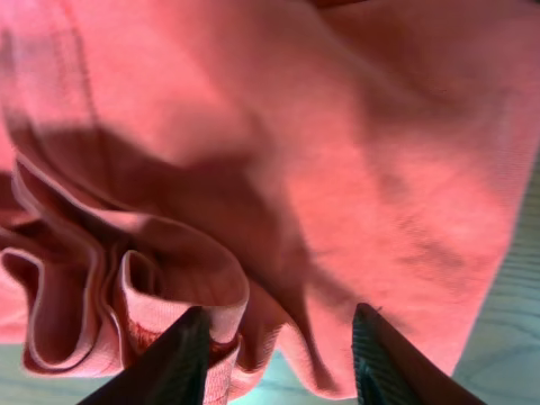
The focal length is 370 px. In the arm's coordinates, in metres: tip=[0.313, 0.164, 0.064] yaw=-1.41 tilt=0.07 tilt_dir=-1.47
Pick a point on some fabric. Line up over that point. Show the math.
Fabric: at (248, 158)
Going straight down, the gripper lands at: (266, 218)
Error right in the image ~ -0.007 m
Error up in the image ~ 0.026 m
Image right, in the arm's axes = (cos(yaw), sin(yaw)) = (cos(-1.41), sin(-1.41)) = (0.160, -0.987)
Image up, in the arm's axes = (-sin(yaw), cos(yaw)) = (0.987, 0.160)
Move = error right * image right + error up * image up = -0.007 * (0.160, -0.987) + 0.026 * (0.987, 0.160) = (0.025, 0.011) m
Goal = tip + move = (0.313, 0.164) + (0.025, 0.011) = (0.338, 0.175) m
Distance to move = sqrt(0.025**2 + 0.011**2) = 0.027 m
Lined up to begin with (within 0.02 m)? 0.027 >= 0.02, so no
